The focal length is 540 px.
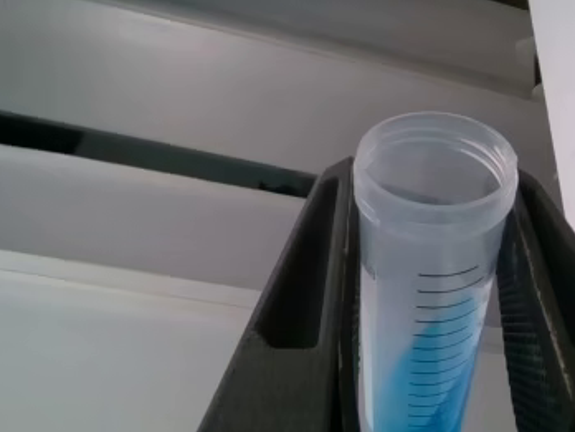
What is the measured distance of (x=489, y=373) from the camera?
79.0cm

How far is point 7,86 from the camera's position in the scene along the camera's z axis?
1516mm

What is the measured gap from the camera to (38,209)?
1.073 meters

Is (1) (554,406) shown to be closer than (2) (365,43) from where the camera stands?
Yes

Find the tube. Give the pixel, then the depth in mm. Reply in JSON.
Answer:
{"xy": [430, 285], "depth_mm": 103}

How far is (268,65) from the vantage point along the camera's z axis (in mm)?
1581

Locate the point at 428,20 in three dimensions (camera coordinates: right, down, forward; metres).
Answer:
(0.568, -0.783, 2.058)

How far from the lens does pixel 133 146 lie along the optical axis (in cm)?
155.2

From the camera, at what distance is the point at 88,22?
5.211 feet

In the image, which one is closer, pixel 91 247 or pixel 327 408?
pixel 327 408

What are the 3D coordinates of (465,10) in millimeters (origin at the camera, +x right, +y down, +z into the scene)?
(735, -850, 2100)

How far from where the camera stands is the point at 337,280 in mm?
91

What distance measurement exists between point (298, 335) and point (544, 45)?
487 millimetres

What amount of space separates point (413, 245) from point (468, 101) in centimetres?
164.4

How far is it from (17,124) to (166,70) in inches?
16.93

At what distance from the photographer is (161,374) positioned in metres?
0.820

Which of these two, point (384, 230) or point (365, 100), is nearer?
point (384, 230)

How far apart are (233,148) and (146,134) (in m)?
0.231
